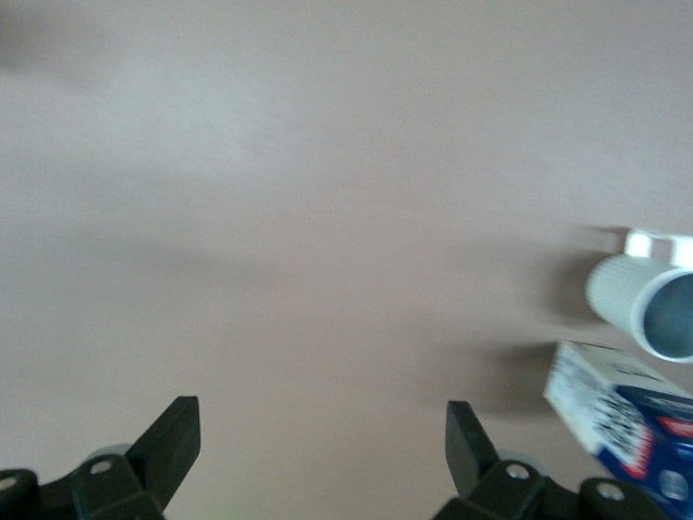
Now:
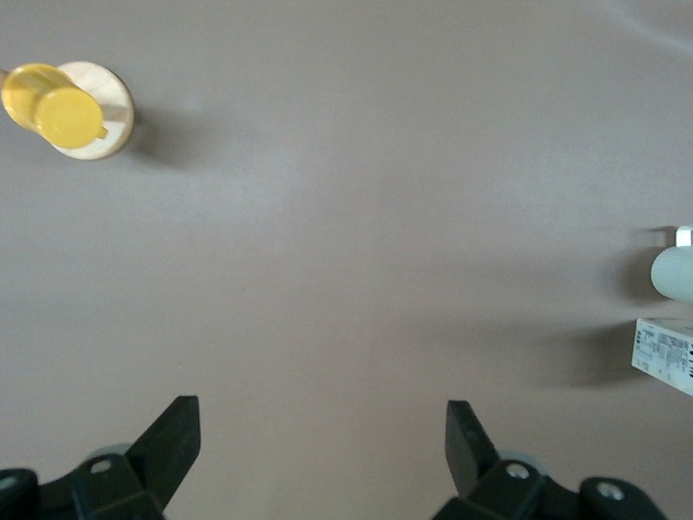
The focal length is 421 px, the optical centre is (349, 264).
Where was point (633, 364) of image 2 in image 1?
[545, 396]
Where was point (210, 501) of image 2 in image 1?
[38, 470]
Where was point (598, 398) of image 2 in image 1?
[497, 428]
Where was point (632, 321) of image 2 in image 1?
[554, 342]
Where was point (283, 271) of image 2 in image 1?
[128, 218]
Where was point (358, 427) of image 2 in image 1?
[207, 416]
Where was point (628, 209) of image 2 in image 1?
[572, 197]
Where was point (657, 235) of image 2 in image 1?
[605, 237]
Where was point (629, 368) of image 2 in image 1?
[537, 400]
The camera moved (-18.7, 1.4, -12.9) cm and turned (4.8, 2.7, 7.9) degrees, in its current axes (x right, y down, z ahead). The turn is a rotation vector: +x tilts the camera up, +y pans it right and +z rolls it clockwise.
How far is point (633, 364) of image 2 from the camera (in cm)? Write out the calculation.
In image 1: (545, 396)
Lens distortion: small
Without the rotation = (545, 396) rotated by (-4.8, -2.7, -7.9) degrees = (545, 405)
Parallax in x = 545 - 633 = -88 px
Pixels from centre = 545 - 349 = 196 px
Depth = (focal length × move right - pixels from centre × move ahead) / parallax = (421 × (-18.7) - 196 × (-12.9)) / (-88) = (-7872.7 - (-2528.4)) / (-88) = -5344.3 / (-88) = 60.7 cm
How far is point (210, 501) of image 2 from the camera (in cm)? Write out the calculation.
In image 1: (38, 470)
Lens distortion: small
Without the rotation = (38, 470) rotated by (-4.8, -2.7, -7.9) degrees = (26, 571)
Parallax in x = 26 - 210 = -184 px
Pixels from centre = 26 - 349 = -323 px
Depth = (focal length × move right - pixels from centre × move ahead) / parallax = (421 × (-18.7) - (-323) × (-12.9)) / (-184) = (-7872.7 - 4166.7) / (-184) = -12039.4 / (-184) = 65.4 cm
